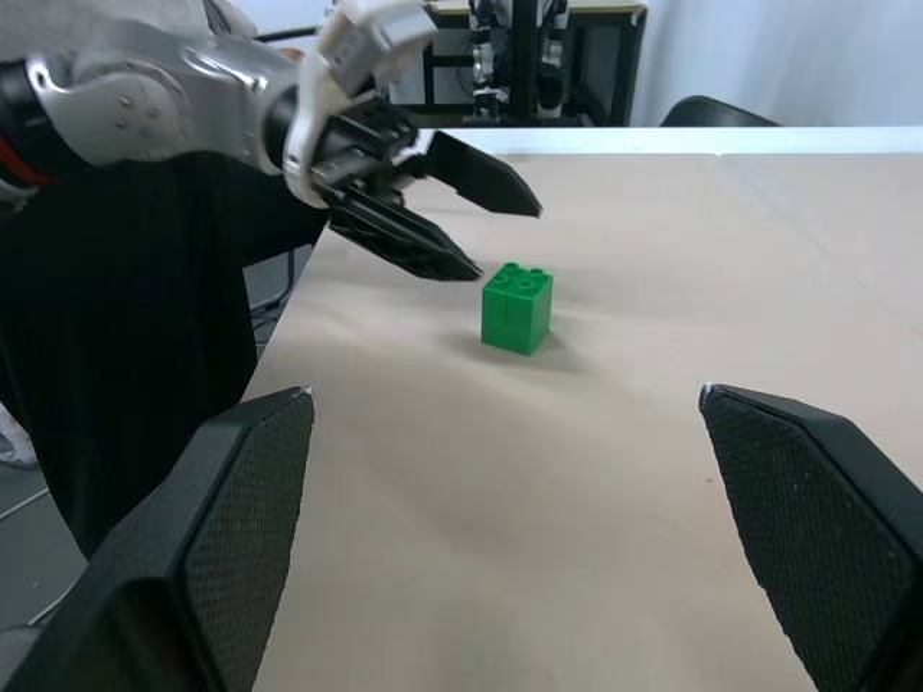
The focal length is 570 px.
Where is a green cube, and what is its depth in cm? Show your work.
Pixel: (517, 307)
Edge pixels: (513, 353), (519, 265)
Span in pixels = √((519 − 513)² + (353 − 265)²) = 88 px
True span ≈ 4.7 cm
Distance = focal length × true span / span in pixels = 570 × 4.7 / 88 = 30.4 cm
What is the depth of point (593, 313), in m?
0.34
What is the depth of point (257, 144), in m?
0.28
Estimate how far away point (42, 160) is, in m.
0.28
